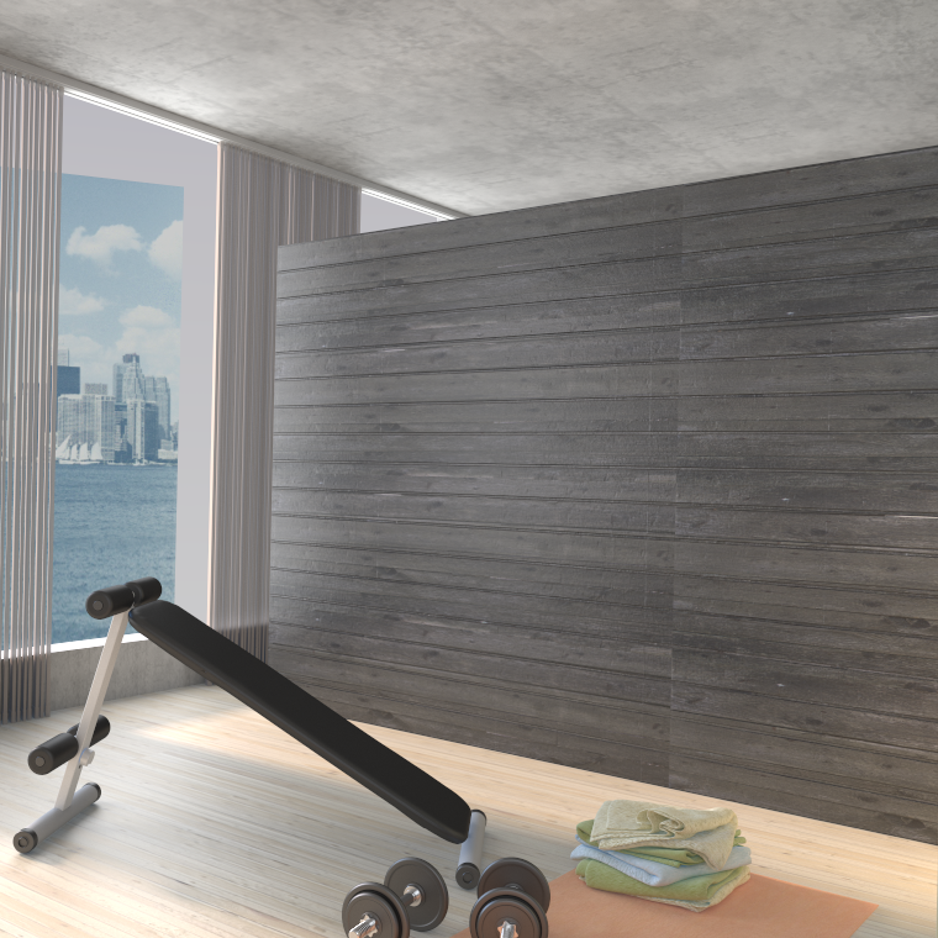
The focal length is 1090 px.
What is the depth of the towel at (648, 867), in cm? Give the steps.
Opposite edges: (569, 857), (749, 860)
Real span: about 49.3 cm
Span in pixels = sqrt((749 - 569)^2 + (860 - 857)^2) = 180 px
Depth = focal length * real span / span in pixels = 1090 * 49.3 / 180 = 298.5 cm
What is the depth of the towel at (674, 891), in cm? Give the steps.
Opposite edges: (576, 868), (737, 877)
Real span: about 44.2 cm
Span in pixels = sqrt((737 - 576)^2 + (877 - 868)^2) = 161 px
Depth = focal length * real span / span in pixels = 1090 * 44.2 / 161 = 299.2 cm
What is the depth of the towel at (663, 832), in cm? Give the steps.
Opposite edges: (595, 816), (734, 840)
Real span: about 38.7 cm
Span in pixels = sqrt((734 - 595)^2 + (840 - 816)^2) = 141 px
Depth = focal length * real span / span in pixels = 1090 * 38.7 / 141 = 299.2 cm
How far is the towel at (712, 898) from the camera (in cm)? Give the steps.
Opposite edges: (579, 874), (749, 879)
Real span: about 46.5 cm
Span in pixels = sqrt((749 - 579)^2 + (879 - 874)^2) = 170 px
Depth = focal length * real span / span in pixels = 1090 * 46.5 / 170 = 298.1 cm
